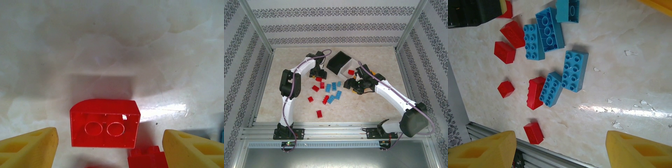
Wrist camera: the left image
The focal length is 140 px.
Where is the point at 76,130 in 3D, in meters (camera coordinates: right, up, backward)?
(-0.024, -0.034, -0.101)

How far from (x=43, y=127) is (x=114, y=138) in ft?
0.22

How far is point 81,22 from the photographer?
0.09 m

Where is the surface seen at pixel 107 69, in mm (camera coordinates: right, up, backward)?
(-2, 12, -105)

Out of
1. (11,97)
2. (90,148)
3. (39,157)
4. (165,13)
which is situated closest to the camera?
(39,157)

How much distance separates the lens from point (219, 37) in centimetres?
9.8

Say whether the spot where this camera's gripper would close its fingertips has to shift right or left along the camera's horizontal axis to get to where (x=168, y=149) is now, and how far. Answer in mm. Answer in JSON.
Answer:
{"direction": "right", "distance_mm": 36}

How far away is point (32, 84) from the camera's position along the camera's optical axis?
0.355 feet

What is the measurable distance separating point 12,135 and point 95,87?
9.3 centimetres

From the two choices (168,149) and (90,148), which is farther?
(90,148)

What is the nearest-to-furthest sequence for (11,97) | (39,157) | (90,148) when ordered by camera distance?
(39,157) < (11,97) < (90,148)

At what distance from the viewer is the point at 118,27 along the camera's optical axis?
0.09 metres

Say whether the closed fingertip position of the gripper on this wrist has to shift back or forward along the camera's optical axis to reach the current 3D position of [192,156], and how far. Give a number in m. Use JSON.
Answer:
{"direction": "back", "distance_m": 0.031}

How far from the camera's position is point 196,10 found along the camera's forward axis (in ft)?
0.30

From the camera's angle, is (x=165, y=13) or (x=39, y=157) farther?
(x=165, y=13)

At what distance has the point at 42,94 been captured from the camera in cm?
11.2

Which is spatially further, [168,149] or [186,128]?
[186,128]

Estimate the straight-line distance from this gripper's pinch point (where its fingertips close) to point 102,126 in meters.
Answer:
0.008

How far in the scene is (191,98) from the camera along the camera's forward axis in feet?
0.38

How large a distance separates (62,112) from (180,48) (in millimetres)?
107

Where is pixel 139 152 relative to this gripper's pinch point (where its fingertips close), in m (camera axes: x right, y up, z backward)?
(0.024, -0.022, -0.021)

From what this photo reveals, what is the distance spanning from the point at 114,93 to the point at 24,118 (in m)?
0.08

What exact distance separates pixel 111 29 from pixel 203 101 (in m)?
0.10

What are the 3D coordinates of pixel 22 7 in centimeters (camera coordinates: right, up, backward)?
(-5.7, 5.0, -8.9)

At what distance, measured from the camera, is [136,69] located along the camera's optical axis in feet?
0.35

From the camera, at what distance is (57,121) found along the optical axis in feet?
0.40
